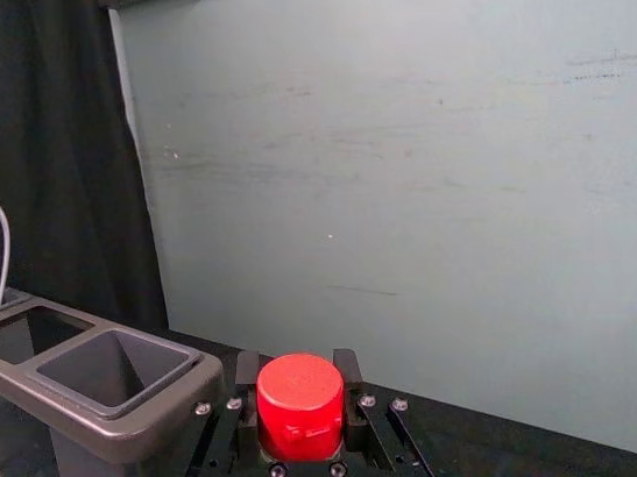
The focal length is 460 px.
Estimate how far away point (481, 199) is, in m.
0.62
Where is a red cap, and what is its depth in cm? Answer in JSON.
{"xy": [301, 386], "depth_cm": 13.6}
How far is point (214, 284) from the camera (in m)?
0.92
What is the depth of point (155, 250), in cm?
97.0
